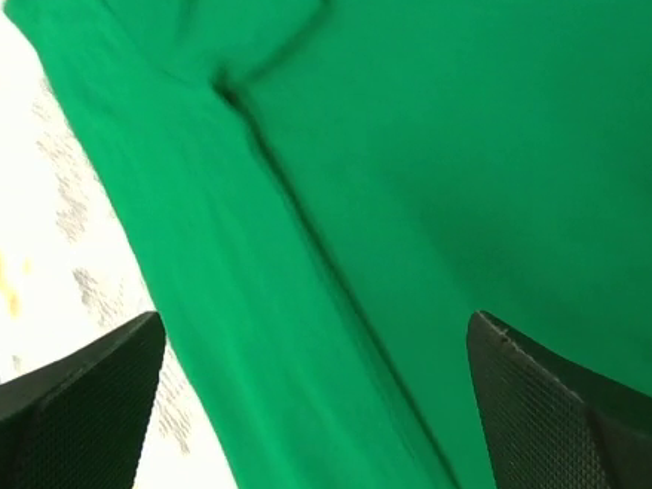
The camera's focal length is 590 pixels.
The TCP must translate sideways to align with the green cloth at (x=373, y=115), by 2 cm right.
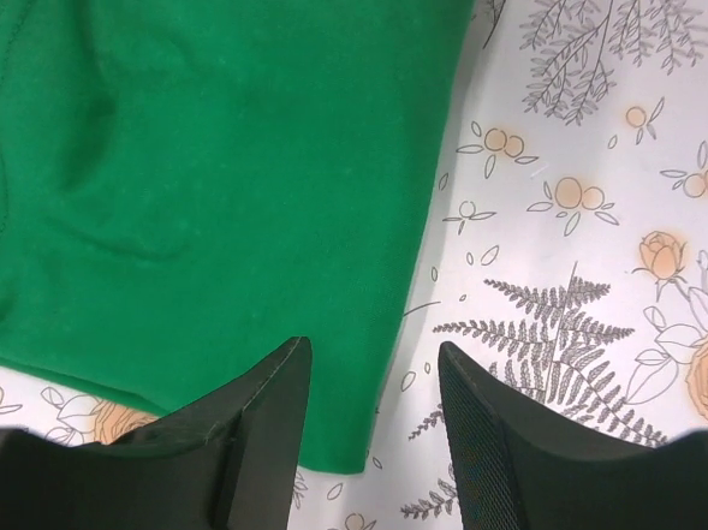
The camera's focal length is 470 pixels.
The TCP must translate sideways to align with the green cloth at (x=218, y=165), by 6 cm left.
